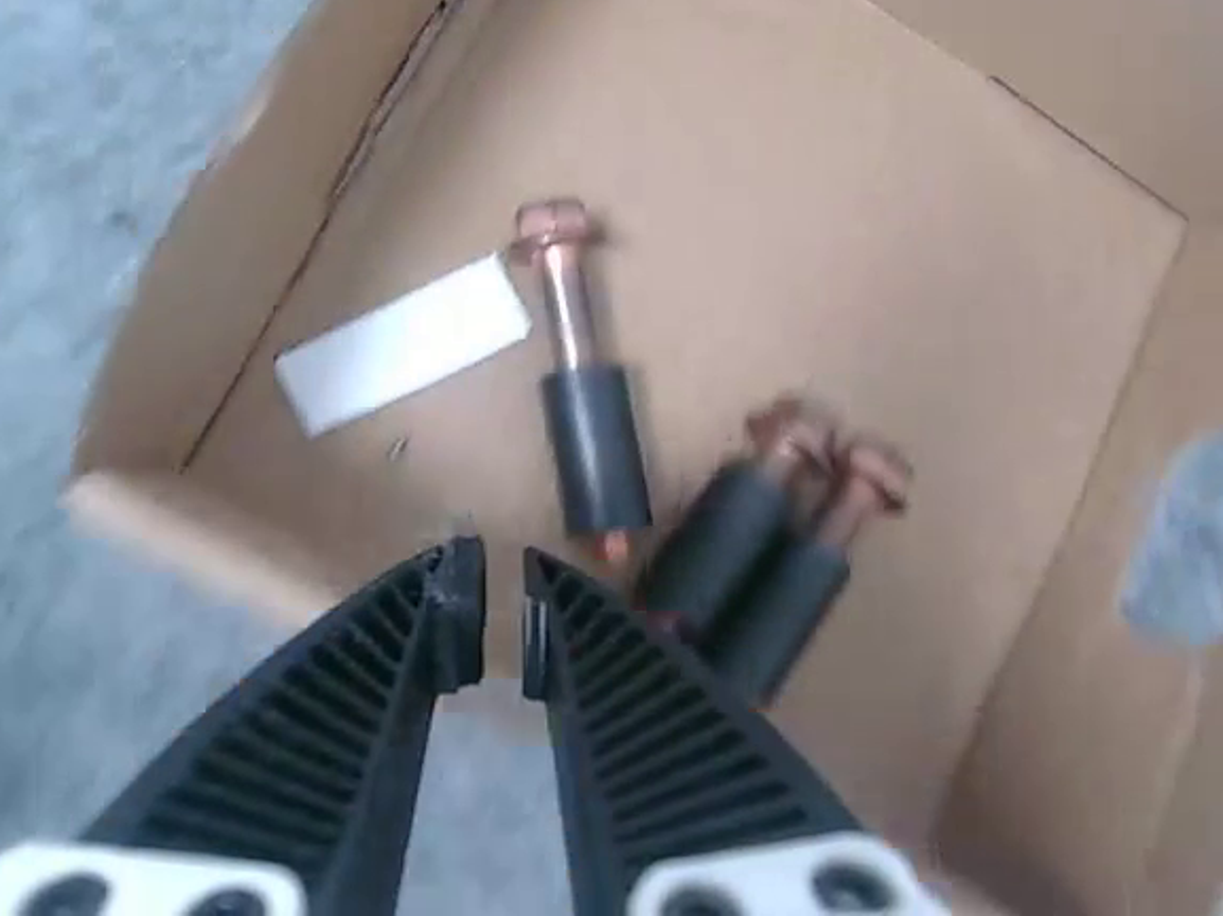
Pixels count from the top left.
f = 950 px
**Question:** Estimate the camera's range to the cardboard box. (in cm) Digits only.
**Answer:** 22.8

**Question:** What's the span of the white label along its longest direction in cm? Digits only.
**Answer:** 5.1

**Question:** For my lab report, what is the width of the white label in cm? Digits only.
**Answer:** 1.9

